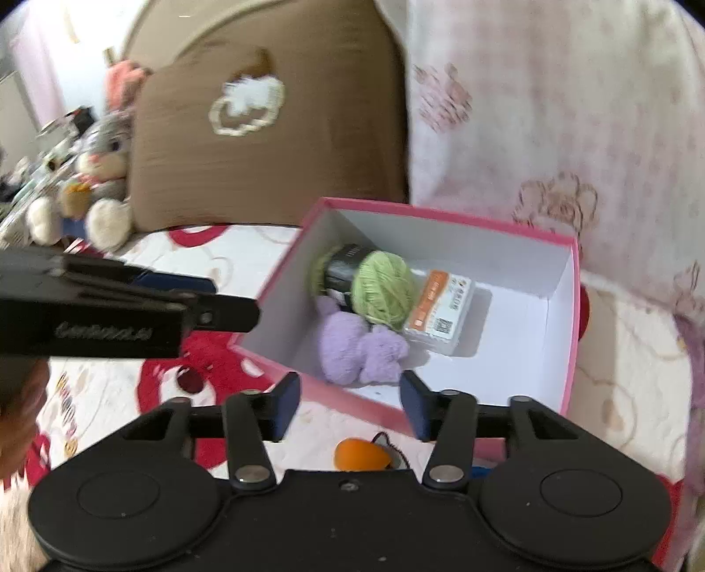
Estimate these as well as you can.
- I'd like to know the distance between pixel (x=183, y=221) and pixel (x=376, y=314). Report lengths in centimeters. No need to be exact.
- 46 centimeters
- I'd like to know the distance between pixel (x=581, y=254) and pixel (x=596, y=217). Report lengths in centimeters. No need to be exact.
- 6 centimeters
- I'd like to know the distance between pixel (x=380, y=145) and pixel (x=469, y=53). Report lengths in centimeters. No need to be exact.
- 17 centimeters
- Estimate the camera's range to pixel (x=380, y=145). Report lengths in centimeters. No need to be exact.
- 37 centimeters
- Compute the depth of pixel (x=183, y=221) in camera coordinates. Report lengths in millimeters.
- 582 millimeters
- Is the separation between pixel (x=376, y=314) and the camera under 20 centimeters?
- No
